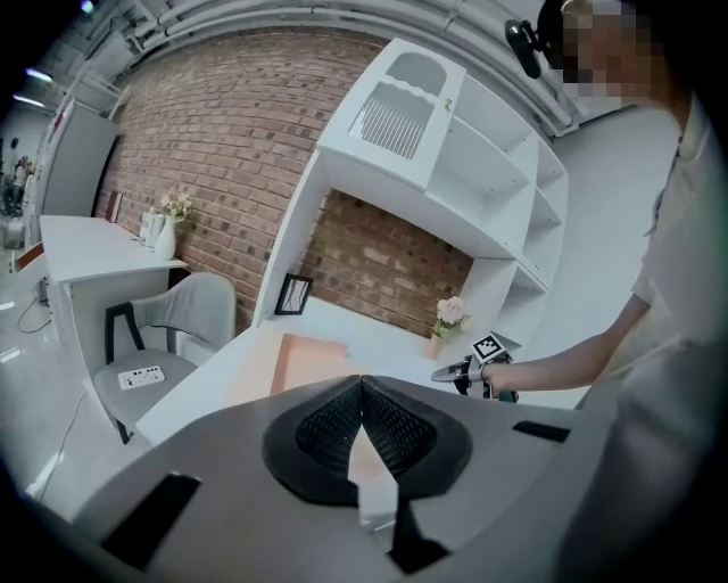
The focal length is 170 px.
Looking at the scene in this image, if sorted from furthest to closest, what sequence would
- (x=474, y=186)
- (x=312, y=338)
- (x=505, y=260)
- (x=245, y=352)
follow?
(x=474, y=186) → (x=505, y=260) → (x=312, y=338) → (x=245, y=352)

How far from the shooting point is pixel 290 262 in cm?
55.2

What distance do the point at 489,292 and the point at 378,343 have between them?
0.483 meters

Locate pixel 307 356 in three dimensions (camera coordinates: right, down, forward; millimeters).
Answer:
(-140, 171, 421)

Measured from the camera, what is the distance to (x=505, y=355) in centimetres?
31.3

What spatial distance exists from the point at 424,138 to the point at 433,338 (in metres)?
0.691

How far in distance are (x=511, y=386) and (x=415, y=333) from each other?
22.15 inches

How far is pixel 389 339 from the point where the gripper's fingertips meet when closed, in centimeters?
64.7

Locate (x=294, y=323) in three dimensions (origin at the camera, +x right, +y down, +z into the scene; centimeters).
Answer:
(-23.6, 11.4, 57.4)

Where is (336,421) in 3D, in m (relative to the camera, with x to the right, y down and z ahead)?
(-0.013, 0.069, 0.077)

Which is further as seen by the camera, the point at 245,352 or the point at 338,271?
the point at 338,271

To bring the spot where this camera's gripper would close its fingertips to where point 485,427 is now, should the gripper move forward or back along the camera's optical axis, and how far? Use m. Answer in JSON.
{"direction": "back", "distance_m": 0.064}

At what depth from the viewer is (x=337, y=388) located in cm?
8.8

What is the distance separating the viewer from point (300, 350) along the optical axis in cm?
43.1

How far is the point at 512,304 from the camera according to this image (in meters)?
0.681

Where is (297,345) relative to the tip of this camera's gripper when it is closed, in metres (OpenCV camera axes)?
(-0.176, 0.089, 0.314)

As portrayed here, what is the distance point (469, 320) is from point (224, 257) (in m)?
1.057

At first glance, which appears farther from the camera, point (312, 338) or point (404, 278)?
point (404, 278)

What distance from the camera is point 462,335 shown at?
24.24 inches

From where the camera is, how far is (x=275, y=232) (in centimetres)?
67.5

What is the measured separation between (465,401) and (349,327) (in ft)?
2.123

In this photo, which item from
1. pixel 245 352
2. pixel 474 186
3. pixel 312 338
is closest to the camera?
pixel 245 352

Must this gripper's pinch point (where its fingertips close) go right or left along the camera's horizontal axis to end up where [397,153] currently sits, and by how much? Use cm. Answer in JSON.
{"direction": "right", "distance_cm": 8.5}

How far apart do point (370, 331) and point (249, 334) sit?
46.1 centimetres

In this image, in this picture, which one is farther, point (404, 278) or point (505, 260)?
point (404, 278)

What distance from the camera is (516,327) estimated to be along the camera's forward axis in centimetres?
62.2

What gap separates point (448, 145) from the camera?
1.620ft
